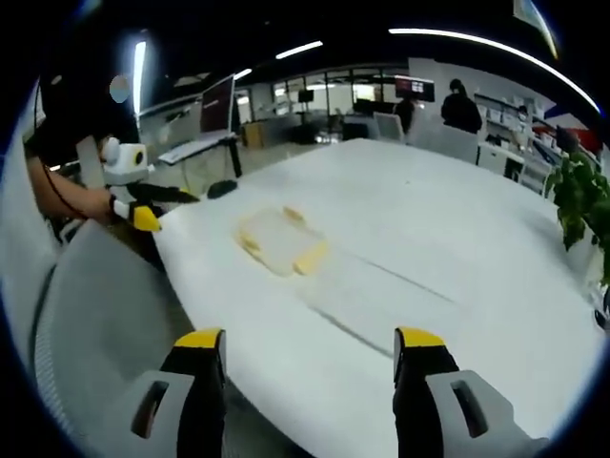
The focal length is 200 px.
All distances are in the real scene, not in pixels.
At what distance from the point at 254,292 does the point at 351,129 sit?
4.032m

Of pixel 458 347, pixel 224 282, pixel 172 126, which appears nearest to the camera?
pixel 458 347

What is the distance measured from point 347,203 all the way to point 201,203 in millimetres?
410

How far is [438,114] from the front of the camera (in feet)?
8.562

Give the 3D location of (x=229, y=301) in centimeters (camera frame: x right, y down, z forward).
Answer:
(-10.6, 9.1, 24.9)

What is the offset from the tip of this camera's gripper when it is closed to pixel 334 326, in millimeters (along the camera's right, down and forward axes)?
(19, 49, 83)

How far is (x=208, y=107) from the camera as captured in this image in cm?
68.7

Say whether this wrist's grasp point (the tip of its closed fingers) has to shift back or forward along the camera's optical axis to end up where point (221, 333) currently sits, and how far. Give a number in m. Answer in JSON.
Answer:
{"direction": "back", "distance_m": 0.035}

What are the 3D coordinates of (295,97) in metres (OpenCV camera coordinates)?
(-0.278, -3.280, 4.025)

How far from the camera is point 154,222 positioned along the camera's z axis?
8.25 inches

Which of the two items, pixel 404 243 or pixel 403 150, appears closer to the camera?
pixel 404 243

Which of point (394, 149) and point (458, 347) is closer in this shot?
point (458, 347)

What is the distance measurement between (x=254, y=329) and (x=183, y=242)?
0.900ft

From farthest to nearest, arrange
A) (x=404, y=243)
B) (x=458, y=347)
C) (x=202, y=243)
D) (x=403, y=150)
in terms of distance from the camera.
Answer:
(x=403, y=150) > (x=202, y=243) > (x=404, y=243) > (x=458, y=347)

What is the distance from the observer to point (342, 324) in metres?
0.211

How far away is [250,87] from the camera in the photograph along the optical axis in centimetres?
398.1

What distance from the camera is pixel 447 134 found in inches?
51.11

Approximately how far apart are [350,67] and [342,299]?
4904 millimetres

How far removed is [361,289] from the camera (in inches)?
9.84

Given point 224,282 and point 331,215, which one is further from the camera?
point 331,215

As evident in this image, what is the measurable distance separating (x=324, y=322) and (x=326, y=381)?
0.071 meters

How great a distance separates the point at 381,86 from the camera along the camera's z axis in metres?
3.156

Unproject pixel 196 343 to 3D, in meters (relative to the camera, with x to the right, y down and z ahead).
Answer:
(-0.055, 0.054, 0.079)

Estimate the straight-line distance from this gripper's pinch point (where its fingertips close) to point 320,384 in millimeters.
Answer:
94

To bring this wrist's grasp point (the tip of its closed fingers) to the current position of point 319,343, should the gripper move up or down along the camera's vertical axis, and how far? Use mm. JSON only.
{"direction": "down", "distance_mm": 62}

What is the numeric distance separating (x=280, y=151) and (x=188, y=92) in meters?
3.167

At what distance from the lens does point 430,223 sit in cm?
35.3
